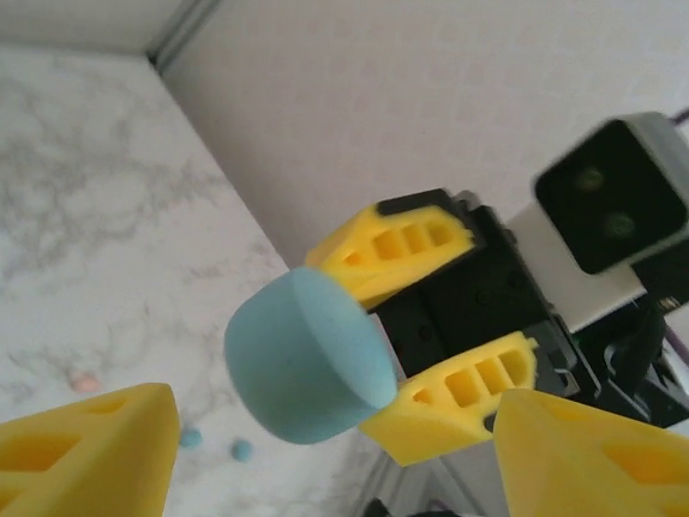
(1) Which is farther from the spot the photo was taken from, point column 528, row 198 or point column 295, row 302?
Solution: point column 528, row 198
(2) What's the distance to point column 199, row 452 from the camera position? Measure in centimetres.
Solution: 47.2 centimeters
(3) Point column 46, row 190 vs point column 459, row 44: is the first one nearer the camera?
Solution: yes
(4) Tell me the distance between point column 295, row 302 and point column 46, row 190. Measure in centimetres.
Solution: 50.5 centimeters
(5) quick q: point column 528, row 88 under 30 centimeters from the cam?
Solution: no
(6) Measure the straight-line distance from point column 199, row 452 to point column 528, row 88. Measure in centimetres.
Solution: 58.8 centimeters
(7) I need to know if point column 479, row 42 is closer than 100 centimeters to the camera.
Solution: yes
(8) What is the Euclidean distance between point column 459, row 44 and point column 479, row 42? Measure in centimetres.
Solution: 2.6 centimeters
